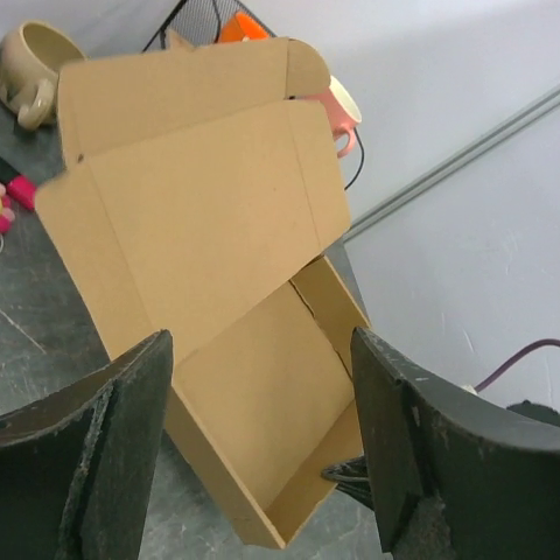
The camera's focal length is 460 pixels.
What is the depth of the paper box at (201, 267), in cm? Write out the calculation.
Physical size: about 42.2 cm
Opposite edges: (170, 52), (240, 536)
Size in the image = sqrt((240 - 170)^2 + (536 - 52)^2) = 489 px
Depth = focal length * physical size / size in the image = 460 * 42.2 / 489 = 39.7 cm
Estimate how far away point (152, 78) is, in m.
0.340
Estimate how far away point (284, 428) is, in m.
0.520
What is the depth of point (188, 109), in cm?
37.6
